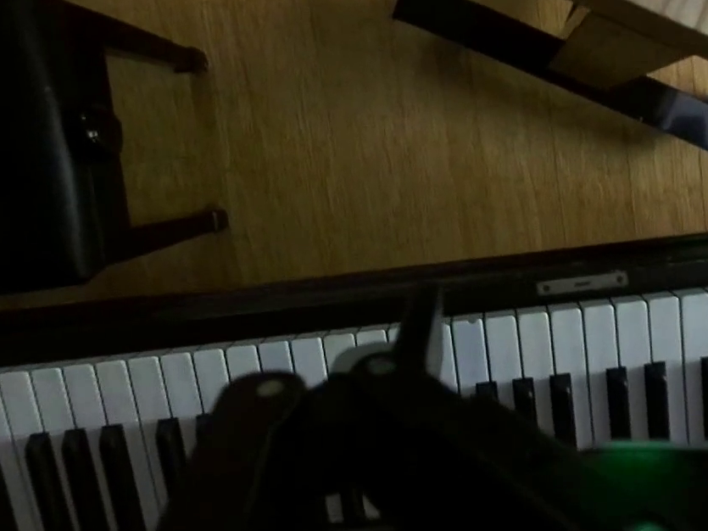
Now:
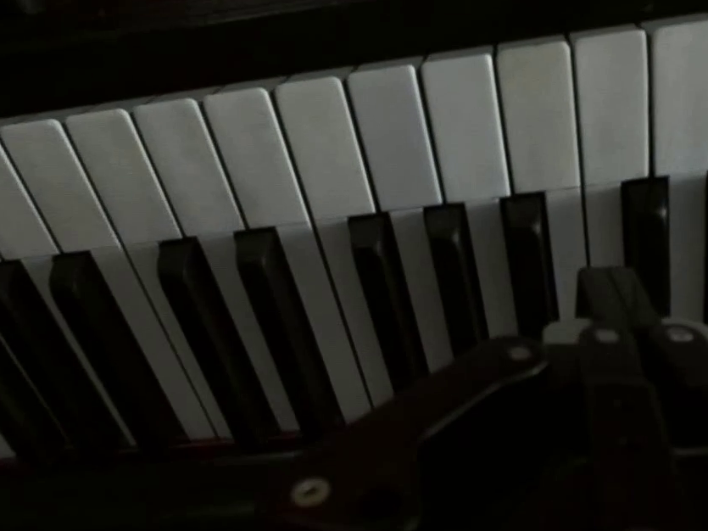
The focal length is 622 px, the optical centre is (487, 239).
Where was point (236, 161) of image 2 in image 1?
[206, 391]
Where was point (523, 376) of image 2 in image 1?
on the gripper
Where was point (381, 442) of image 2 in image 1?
on the gripper
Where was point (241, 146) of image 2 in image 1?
[209, 384]
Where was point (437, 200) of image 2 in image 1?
hidden
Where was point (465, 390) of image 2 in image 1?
on the gripper
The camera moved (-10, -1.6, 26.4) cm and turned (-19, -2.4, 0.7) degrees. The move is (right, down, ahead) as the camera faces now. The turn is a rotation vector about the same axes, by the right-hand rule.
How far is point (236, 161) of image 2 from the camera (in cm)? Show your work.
Same point in image 1: (206, 391)
Lens distortion: small
With the camera's turn undone = (206, 391) rotated by (19, 2.4, -0.7) degrees = (244, 184)
Shift in y = 184 - 161 = 23 px
Pixels from centre = 184 - 239 = -55 px
Depth = (focal length * move down - pixels from centre * move ahead) / shift = (622 * (-1.6) - (-55) * 26.4) / 23 = (-995.2 - (-1452)) / 23 = 456.8 / 23 = 19.9 cm
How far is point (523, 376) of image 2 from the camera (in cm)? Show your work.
Same point in image 1: it moves with the camera, so can't triangulate
Depth by eye ~ 11.4 cm
